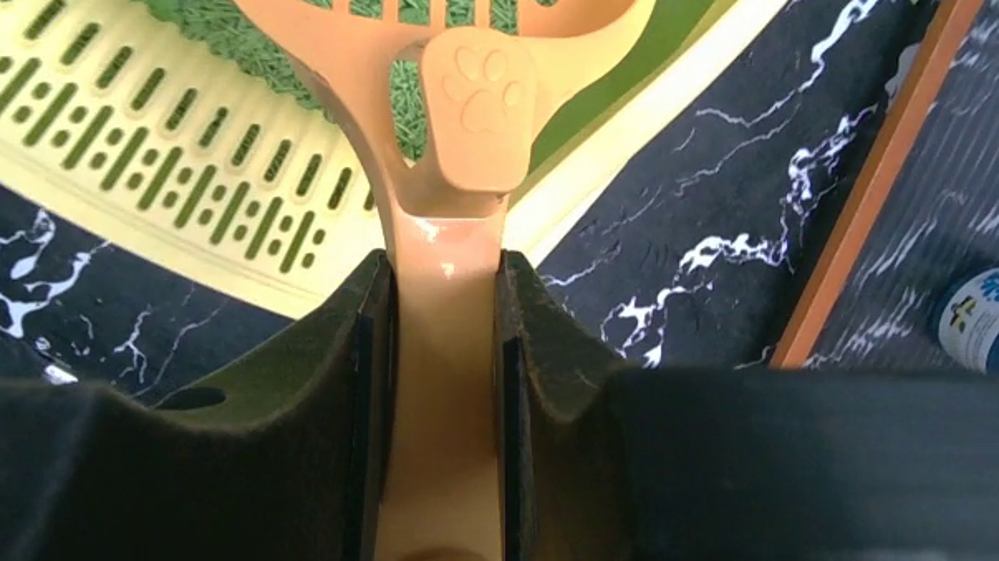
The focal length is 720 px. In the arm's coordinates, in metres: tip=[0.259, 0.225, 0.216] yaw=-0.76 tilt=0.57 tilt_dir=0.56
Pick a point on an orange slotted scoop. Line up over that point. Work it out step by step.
Orange slotted scoop: at (499, 78)
Spot straight below the gripper: (445, 266)
Offset right in the picture: about 0.007 m
Offset up in the picture: about 0.043 m
Picture right, in the arm's axes = (cos(yaw), sin(yaw)) = (cos(-0.76), sin(-0.76)) = (0.725, -0.689)
Picture up, in the arm's axes = (-sin(yaw), cos(yaw)) = (0.689, 0.725)
Move = offset right * picture right + offset up * picture up = 0.007 * (0.725, -0.689) + 0.043 * (0.689, 0.725) = (0.035, 0.026) m
New position = tip + move = (0.259, 0.225) + (0.035, 0.026) = (0.294, 0.251) m
Length of the move = sqrt(0.035^2 + 0.026^2) = 0.044 m
Already lined up (within 0.02 m)? 0.044 >= 0.02, so no
